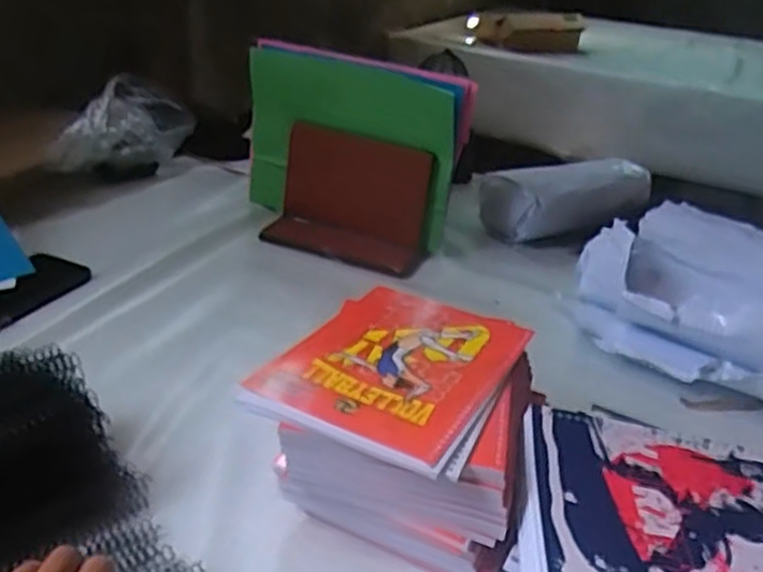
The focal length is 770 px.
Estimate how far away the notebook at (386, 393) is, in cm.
56.7
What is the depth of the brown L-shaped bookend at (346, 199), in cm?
96.3
